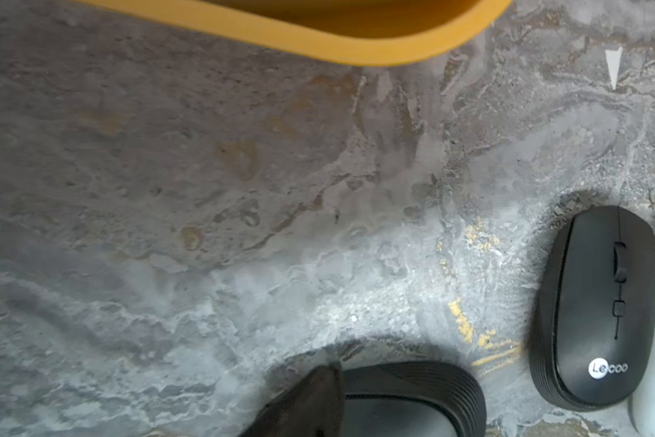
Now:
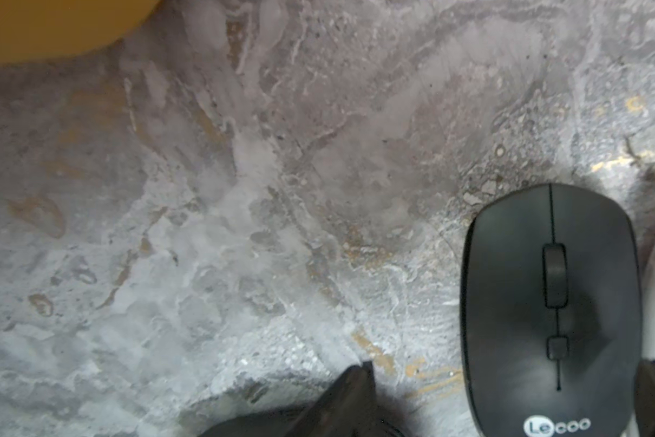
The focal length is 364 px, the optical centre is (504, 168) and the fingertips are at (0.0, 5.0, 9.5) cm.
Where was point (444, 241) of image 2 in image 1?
[534, 238]
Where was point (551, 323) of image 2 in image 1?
[616, 292]
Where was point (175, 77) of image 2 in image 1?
[399, 85]
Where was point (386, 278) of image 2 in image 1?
[489, 259]
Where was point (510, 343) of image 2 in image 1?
[590, 302]
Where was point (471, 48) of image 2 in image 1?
[581, 117]
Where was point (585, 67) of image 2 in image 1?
[636, 144]
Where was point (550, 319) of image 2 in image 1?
[616, 289]
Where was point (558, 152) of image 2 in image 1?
[613, 190]
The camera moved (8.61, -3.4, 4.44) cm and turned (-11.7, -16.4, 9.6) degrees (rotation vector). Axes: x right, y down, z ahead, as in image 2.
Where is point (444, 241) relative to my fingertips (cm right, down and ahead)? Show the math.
In image 1: (534, 238)
Lens distortion: small
Corrected for the turn = (534, 238) rotated by (11.7, 16.4, -9.6) degrees = (649, 150)
Parallax in x = 649 - 444 = 205 px
Pixels from centre = 649 - 504 = 145 px
Depth = (focal length × move right - pixels from centre × move ahead) / parallax = (364 × 8.61 - 145 × 4.44) / 205 = (3134.04 - 643.8) / 205 = 2490.24 / 205 = 12.1 cm
Right of the camera = (x - centre x) × depth / focal length = (444 - 504) × 12.1 / 364 = -2.0 cm
Down from the camera = (y - centre y) × depth / focal length = (241 - 168) × 12.1 / 364 = 2.4 cm
Offset = (right, down, depth) - fingertips = (-2.0, 2.4, 12.1) - (0.0, 5.0, 9.5) = (-2.0, -2.6, 2.6) cm
Is that point where the fingertips would close? no
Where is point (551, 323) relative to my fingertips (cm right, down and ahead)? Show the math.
In image 1: (616, 292)
Lens distortion: small
Corrected for the turn = (616, 292) rotated by (11.7, 16.4, -9.6) degrees = (752, 194)
Parallax in x = 752 - 551 = 201 px
Pixels from centre = 752 - 504 = 248 px
Depth = (focal length × move right - pixels from centre × move ahead) / parallax = (364 × 8.61 - 248 × 4.44) / 201 = (3134.04 - 1101.12) / 201 = 2032.92 / 201 = 10.1 cm
Right of the camera ≈ 1.3 cm
Down from the camera ≈ 4.0 cm
Offset = (right, down, depth) - fingertips = (1.3, 4.0, 10.1) - (0.0, 5.0, 9.5) = (1.3, -1.0, 0.6) cm
Is that point where the fingertips would close? maybe
